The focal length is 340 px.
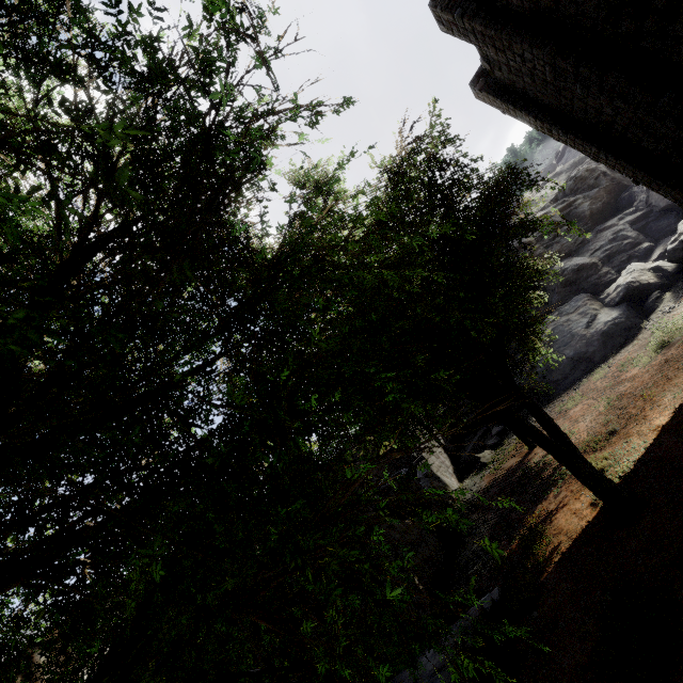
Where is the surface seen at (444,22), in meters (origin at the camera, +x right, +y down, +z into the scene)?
(3.19, -9.88, 10.59)

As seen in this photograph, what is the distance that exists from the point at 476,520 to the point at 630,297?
566 inches

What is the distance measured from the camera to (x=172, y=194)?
326 cm

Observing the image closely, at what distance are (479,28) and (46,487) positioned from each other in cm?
1349

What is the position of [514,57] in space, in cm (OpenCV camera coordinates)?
(500, -820, 984)

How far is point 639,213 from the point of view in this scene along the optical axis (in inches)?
864

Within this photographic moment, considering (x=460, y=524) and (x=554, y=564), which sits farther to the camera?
(x=554, y=564)

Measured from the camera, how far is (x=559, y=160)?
69438 millimetres

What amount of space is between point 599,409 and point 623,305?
8.22m

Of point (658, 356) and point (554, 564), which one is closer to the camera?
point (554, 564)

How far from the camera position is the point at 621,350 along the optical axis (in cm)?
1714

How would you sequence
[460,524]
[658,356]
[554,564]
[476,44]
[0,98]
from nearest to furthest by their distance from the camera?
[0,98] → [460,524] → [554,564] → [476,44] → [658,356]

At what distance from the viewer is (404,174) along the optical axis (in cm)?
858

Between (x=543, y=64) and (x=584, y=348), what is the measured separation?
14813 millimetres

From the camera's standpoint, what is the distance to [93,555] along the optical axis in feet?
6.45

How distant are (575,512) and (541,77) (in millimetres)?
13244

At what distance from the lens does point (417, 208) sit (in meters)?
8.63

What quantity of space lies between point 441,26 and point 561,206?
19.4 meters

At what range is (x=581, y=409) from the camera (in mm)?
15031

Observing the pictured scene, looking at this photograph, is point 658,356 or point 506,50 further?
point 658,356

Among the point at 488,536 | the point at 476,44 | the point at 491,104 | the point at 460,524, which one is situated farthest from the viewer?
the point at 491,104

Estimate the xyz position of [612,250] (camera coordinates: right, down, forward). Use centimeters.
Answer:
(1709, -577, 2158)

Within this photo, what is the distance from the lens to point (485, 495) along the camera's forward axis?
1538 centimetres
